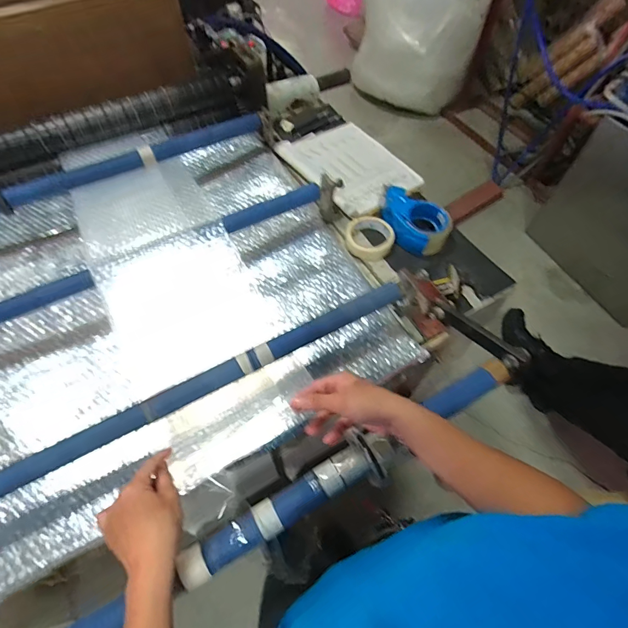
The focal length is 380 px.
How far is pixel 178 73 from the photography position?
2.939 feet

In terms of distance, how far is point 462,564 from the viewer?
0.885 ft

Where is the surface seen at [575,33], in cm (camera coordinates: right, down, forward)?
(134.7, -144.3, 195.2)

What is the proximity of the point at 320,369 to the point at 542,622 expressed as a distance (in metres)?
0.454

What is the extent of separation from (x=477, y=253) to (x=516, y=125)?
2.044m

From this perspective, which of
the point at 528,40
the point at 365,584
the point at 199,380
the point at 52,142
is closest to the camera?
the point at 365,584

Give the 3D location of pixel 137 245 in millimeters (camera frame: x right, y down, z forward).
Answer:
(-295, -114, 633)

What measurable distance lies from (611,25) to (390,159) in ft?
5.684

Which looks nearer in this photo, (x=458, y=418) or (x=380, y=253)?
(x=380, y=253)

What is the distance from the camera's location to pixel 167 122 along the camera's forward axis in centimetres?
87.9

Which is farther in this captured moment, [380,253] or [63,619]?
[63,619]

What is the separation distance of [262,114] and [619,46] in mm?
1975

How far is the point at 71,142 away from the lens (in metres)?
0.825

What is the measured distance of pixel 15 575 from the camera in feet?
1.598

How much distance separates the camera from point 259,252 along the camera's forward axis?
0.759 metres

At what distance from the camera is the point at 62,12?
2.595ft

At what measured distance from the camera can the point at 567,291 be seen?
166.7cm

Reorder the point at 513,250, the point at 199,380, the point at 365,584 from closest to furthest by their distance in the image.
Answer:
the point at 365,584 < the point at 199,380 < the point at 513,250

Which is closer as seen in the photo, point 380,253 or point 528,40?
point 380,253

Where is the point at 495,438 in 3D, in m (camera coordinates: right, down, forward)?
(0.642, 0.440, 1.344)

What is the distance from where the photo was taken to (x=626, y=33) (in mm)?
1711

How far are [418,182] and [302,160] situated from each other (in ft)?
0.905

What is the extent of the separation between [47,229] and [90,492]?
57.6cm
